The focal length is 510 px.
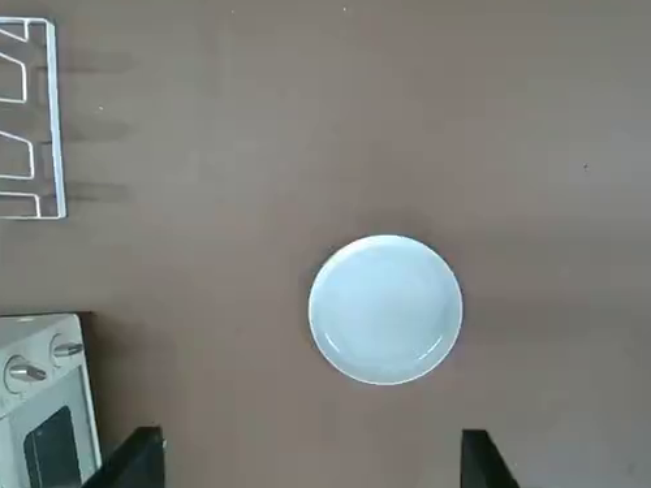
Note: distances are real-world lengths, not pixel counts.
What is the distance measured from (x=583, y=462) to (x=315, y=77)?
0.589 meters

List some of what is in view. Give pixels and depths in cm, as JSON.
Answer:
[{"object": "bare flat grey plate", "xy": [386, 309], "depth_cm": 61.2}]

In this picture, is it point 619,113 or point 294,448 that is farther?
point 294,448

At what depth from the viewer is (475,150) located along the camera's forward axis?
23.40 inches

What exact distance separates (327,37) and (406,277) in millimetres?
294

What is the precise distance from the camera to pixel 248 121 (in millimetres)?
606

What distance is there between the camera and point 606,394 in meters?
0.614

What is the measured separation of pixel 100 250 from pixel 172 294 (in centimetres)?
10.3

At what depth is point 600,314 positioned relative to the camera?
1.984ft

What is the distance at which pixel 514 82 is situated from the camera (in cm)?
58.4

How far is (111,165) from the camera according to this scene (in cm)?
62.1

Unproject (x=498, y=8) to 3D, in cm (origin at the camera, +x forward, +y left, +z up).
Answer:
(57.7, -19.5, 26.6)

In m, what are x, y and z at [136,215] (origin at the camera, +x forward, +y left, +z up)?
(0.626, 0.231, 0.034)

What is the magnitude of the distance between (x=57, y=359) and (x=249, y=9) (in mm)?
450

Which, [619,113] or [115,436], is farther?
[115,436]

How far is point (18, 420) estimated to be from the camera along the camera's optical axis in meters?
0.491

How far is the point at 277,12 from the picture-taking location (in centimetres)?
59.2
